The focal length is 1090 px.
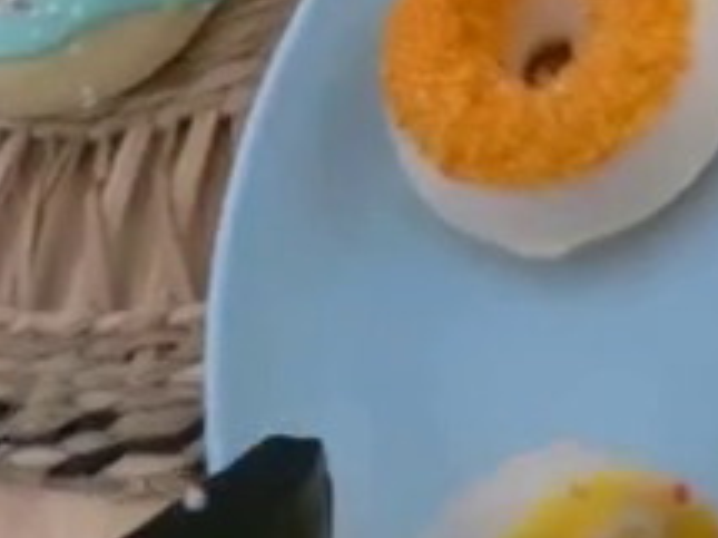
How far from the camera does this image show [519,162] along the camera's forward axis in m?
0.122

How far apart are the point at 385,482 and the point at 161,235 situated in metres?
0.059

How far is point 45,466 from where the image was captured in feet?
0.540

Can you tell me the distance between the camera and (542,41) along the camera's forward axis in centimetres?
13.0

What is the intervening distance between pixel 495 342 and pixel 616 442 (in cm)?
1.9

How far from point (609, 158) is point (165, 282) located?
72mm

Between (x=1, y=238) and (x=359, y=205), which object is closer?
(x=359, y=205)

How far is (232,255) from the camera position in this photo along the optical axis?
134 millimetres

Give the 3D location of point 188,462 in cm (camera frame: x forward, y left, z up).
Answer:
(15.2, 2.3, -2.7)

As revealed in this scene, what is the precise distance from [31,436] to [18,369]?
1.1cm

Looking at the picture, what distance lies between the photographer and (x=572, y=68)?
12.3 cm

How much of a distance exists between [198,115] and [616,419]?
0.275ft

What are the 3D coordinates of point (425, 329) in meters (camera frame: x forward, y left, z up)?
(0.134, -0.009, -0.007)

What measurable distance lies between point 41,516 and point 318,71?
7.8cm

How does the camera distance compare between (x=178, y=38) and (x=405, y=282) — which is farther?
(x=178, y=38)

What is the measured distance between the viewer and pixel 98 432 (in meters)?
0.161

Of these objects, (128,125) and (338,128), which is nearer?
(338,128)

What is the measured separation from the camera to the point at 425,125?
127mm

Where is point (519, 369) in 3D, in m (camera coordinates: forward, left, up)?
(0.129, -0.019, -0.012)

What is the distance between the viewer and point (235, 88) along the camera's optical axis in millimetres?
170

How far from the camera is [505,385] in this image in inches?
5.07
